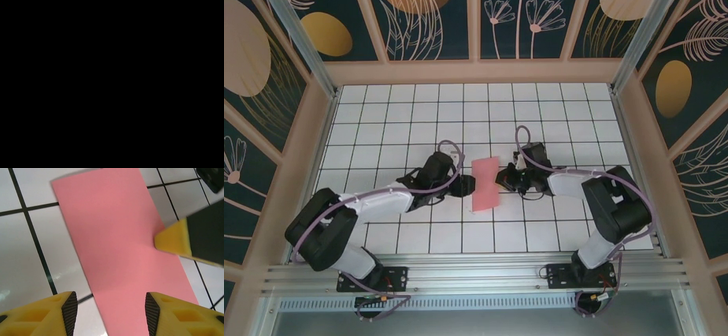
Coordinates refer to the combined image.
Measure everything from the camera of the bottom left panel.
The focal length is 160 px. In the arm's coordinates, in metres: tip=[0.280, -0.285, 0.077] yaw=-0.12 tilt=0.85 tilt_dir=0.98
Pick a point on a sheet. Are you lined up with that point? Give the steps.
Sheet: pixel (117, 245)
Going straight down, the gripper lands at: (78, 293)
Offset right in the image ≈ 0.039 m
Offset up in the image ≈ 0.051 m
Image right, in the arm's axes = (cos(yaw), sin(yaw)) = (cos(-0.12), sin(-0.12)) = (0.993, -0.120)
Image up, in the arm's axes = (-sin(yaw), cos(yaw)) = (0.120, 0.993)
Move = offset right × image right + offset up × image up = 0.039 × (0.993, -0.120) + 0.051 × (0.120, 0.993) = (0.045, 0.046) m
Goal = tip + move = (0.280, -0.285) + (0.045, 0.046) = (0.325, -0.239) m
Distance to move = √(0.045² + 0.046²) = 0.064 m
Lined up (within 0.02 m)? 0.064 ≥ 0.02, so no
